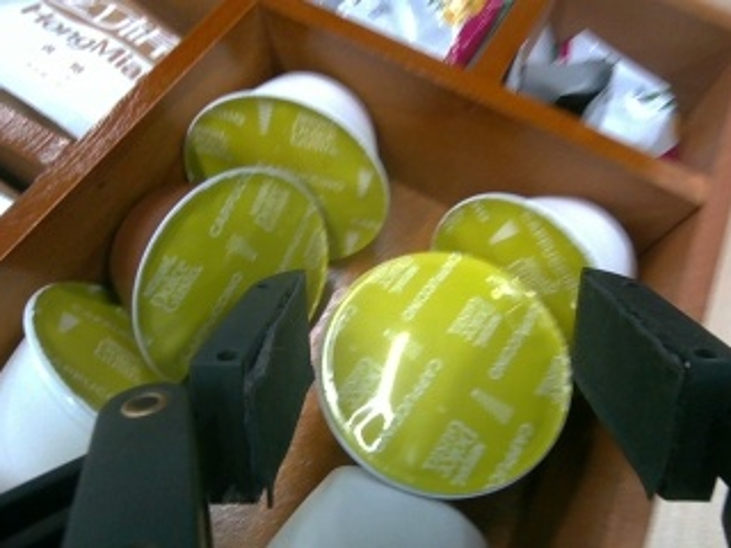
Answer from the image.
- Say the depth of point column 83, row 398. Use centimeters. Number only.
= 8.7
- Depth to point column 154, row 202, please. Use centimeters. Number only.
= 11.3
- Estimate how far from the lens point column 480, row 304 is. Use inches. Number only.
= 4.1
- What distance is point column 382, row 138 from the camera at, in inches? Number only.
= 5.7
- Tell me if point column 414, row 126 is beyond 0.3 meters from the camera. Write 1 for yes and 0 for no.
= 0
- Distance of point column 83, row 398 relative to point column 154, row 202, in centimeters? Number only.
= 4.5
